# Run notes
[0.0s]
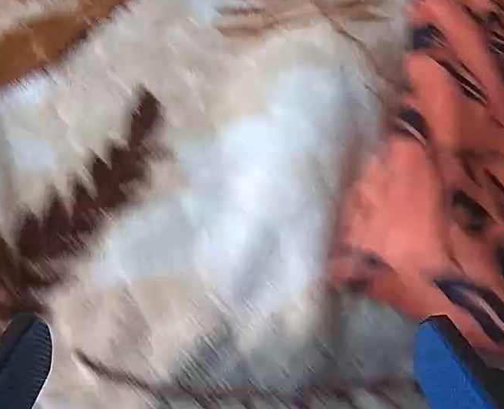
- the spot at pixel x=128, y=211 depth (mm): 193
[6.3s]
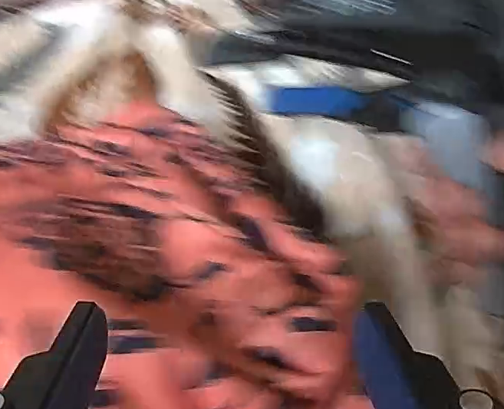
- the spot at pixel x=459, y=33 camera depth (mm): 160
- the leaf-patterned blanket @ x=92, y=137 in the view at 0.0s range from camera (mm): 206
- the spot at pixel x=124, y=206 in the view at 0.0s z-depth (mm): 194
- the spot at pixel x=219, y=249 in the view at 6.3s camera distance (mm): 241
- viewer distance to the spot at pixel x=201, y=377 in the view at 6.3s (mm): 188
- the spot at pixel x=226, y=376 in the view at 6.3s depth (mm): 191
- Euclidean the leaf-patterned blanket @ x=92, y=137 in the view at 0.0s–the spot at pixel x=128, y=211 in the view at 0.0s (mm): 42
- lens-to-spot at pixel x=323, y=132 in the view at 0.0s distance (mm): 191
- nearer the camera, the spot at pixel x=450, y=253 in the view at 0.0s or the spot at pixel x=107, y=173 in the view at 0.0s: spot at pixel x=450, y=253 in the view at 0.0s
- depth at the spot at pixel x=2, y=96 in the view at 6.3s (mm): 395
